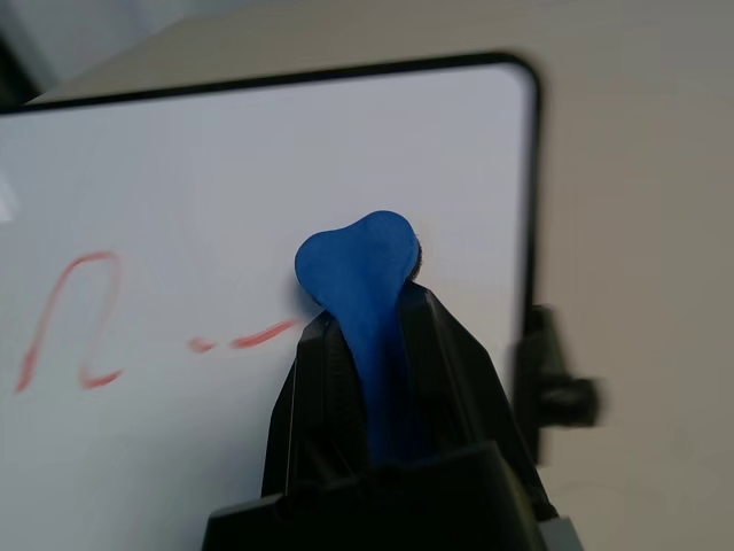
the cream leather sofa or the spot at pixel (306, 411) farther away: cream leather sofa not visible
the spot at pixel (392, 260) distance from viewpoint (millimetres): 124
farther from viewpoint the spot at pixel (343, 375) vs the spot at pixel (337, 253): spot at pixel (337, 253)
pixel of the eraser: (365, 301)
